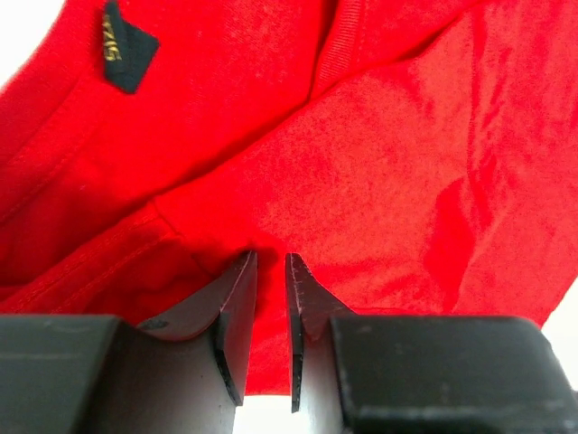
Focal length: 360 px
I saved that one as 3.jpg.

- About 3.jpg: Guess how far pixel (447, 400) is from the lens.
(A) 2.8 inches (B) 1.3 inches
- (B) 1.3 inches
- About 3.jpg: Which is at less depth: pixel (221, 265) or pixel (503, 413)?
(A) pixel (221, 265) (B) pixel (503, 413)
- (B) pixel (503, 413)
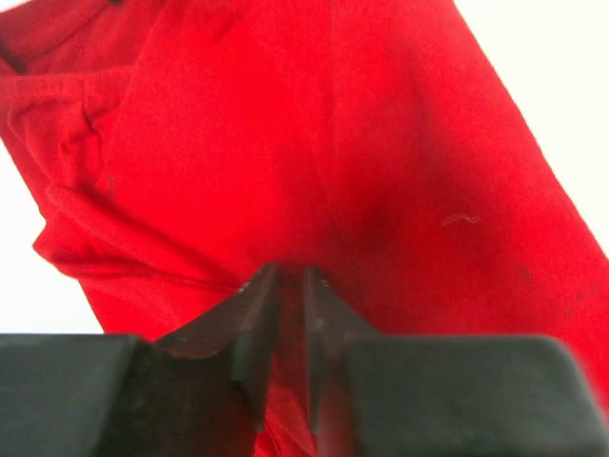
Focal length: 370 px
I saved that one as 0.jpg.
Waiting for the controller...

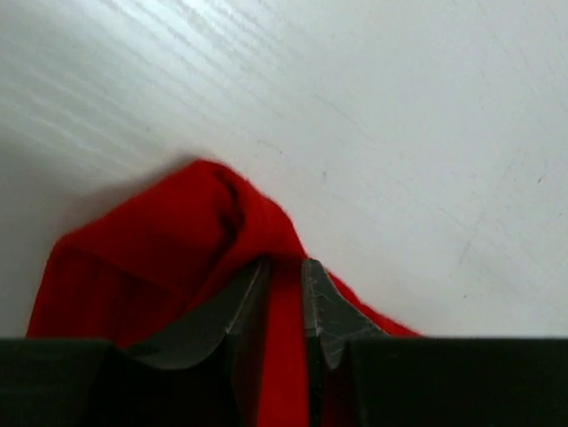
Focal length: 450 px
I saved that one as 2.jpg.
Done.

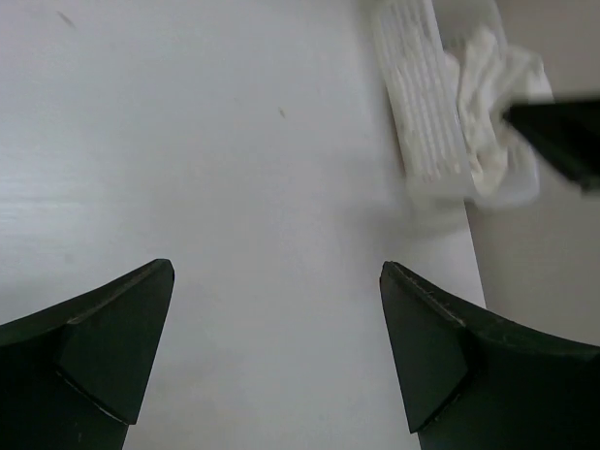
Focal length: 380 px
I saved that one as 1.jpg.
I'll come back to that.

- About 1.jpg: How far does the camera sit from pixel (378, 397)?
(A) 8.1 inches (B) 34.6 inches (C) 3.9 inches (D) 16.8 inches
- (D) 16.8 inches
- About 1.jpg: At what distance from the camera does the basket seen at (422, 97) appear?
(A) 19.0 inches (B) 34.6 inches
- (A) 19.0 inches
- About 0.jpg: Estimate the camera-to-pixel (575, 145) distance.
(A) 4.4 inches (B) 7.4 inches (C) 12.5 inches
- (A) 4.4 inches
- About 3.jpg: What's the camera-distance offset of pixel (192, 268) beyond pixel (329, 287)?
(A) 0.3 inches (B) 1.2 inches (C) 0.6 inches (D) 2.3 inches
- (B) 1.2 inches
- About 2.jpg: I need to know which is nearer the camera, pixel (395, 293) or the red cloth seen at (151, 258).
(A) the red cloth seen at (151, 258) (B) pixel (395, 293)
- (A) the red cloth seen at (151, 258)
